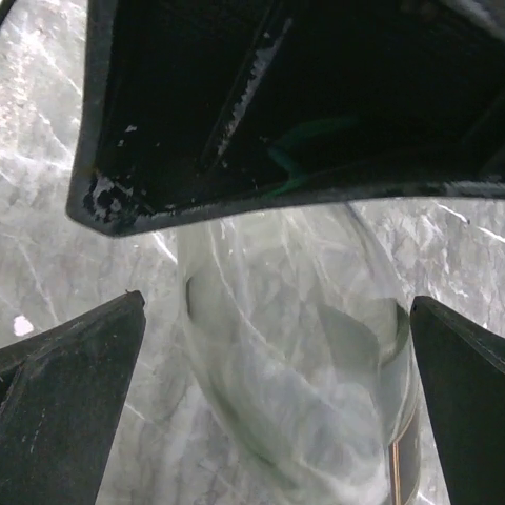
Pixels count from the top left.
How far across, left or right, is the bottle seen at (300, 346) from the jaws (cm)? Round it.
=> 1 right
